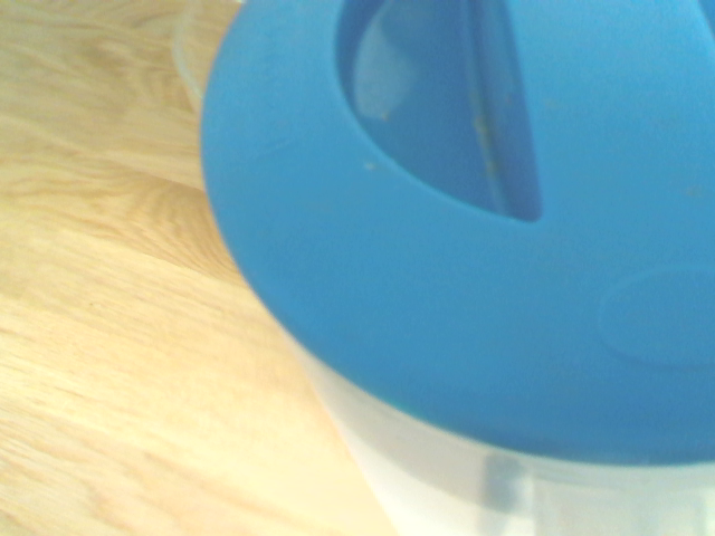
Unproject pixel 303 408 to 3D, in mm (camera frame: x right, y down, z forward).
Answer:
(-31, 82, 378)

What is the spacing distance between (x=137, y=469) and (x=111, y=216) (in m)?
0.151

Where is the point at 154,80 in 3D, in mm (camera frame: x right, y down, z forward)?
(-135, -120, 452)

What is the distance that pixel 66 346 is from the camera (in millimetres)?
384

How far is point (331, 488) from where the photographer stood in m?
0.362

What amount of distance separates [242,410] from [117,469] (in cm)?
7.0

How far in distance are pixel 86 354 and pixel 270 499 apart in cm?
13.1

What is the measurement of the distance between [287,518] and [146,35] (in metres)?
0.328

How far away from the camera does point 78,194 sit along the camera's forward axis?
1.368ft

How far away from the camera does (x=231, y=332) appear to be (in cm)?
39.3

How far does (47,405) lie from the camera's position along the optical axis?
37.2cm

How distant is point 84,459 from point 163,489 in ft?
0.150

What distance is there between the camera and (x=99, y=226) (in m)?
0.411

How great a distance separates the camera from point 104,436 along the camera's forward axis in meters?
0.367

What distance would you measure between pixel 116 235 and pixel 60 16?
174 millimetres

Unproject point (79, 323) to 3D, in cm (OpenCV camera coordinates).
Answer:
(-15.9, 3.5, 38.9)

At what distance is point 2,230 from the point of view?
0.406m

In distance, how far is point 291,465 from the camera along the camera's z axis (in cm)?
36.6
